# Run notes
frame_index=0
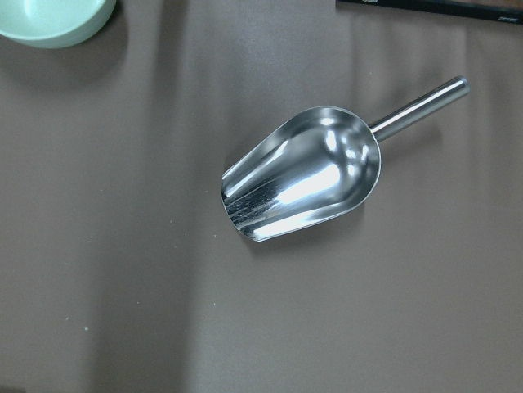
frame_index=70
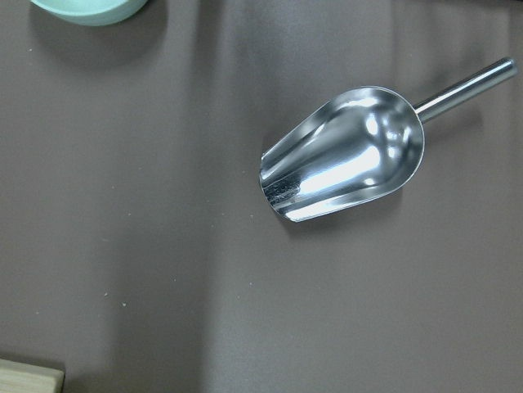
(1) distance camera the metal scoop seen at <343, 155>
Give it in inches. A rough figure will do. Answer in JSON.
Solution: {"estimate_in": 13}
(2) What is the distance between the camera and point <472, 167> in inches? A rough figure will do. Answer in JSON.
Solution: {"estimate_in": 14}
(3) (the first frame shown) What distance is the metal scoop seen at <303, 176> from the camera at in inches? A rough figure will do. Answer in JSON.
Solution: {"estimate_in": 13}
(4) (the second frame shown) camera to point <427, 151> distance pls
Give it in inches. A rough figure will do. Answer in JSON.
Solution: {"estimate_in": 14}
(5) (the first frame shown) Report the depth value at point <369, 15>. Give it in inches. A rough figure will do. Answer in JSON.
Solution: {"estimate_in": 15}
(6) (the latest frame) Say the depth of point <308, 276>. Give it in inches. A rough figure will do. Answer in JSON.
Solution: {"estimate_in": 14}
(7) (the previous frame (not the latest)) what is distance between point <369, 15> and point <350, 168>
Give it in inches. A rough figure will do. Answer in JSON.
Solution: {"estimate_in": 7}
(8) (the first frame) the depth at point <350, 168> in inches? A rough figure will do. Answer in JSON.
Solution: {"estimate_in": 13}
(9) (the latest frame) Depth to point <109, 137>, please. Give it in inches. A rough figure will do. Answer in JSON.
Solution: {"estimate_in": 14}
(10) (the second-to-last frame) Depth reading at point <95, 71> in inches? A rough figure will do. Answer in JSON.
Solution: {"estimate_in": 14}
